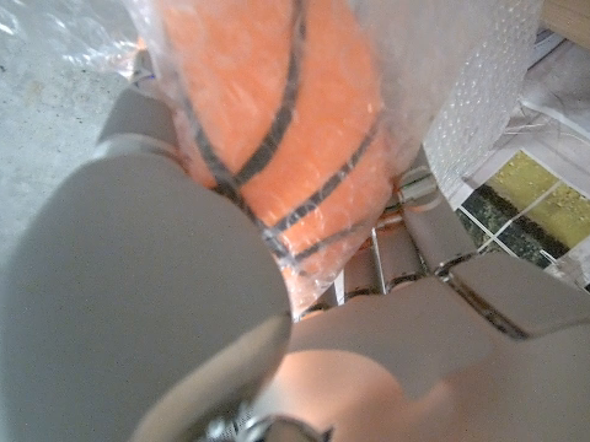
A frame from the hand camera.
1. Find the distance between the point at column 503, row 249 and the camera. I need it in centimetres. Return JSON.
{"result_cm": 39.0}
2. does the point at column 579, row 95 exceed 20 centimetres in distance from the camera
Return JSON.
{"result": true}
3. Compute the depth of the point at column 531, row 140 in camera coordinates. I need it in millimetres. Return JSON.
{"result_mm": 407}
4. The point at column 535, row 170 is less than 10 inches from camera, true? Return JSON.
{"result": false}
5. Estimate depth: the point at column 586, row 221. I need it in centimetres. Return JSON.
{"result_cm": 34.0}
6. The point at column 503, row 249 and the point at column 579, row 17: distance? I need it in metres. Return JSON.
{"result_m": 0.318}
